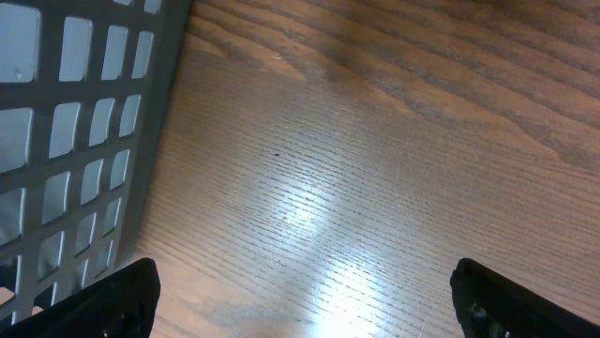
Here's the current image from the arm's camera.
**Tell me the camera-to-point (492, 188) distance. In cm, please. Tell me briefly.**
The camera is 19.4 cm from point (492, 188).

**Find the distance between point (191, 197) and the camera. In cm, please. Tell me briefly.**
24.8 cm, roughly.

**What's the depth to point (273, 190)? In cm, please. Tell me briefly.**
Maybe 23.0 cm.

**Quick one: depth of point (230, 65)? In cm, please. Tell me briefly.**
Its depth is about 21.2 cm.

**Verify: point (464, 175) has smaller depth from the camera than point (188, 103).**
Yes

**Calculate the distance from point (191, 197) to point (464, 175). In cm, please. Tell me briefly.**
About 20.3 cm apart.

